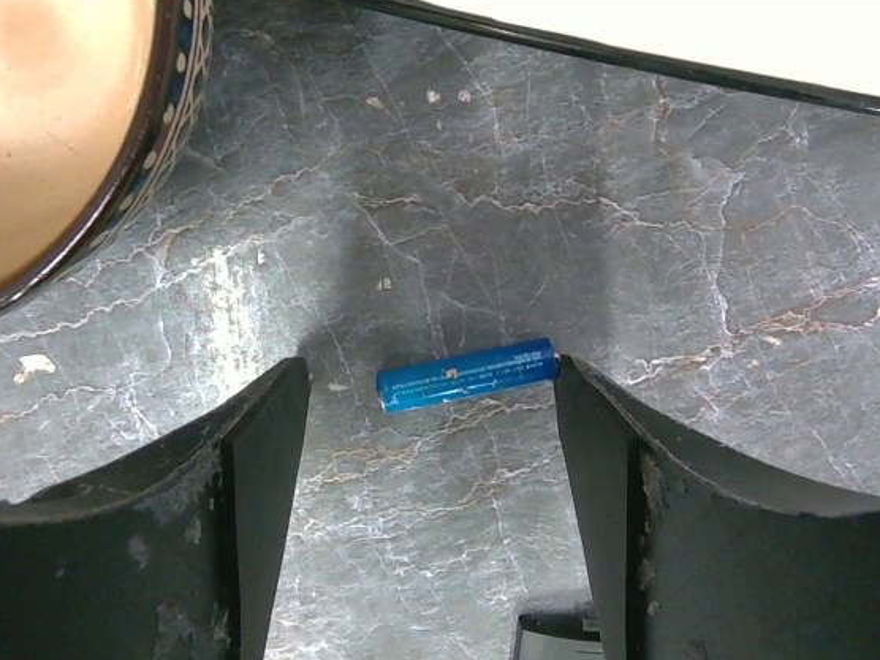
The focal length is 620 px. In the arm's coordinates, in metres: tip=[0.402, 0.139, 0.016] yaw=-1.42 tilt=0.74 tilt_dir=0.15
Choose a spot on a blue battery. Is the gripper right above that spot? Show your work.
Blue battery: at (453, 379)
Where the gripper would land: (429, 372)
Offset right in the image ≈ 0.006 m
Offset up in the image ≈ -0.002 m
Image right, in the arm's axes = (cos(yaw), sin(yaw)) = (cos(-1.42), sin(-1.42)) = (0.150, -0.989)
Image up, in the arm's axes = (-sin(yaw), cos(yaw)) = (0.989, 0.150)
Move = offset right × image right + offset up × image up = 0.006 × (0.150, -0.989) + (-0.002) × (0.989, 0.150) = (-0.001, -0.006) m
New position = tip + move = (0.402, 0.139) + (-0.001, -0.006) = (0.401, 0.133) m
Distance to move = √((-0.001)² + (-0.006)²) = 0.006 m
Lined up (within 0.02 m)? 0.006 < 0.02, so yes
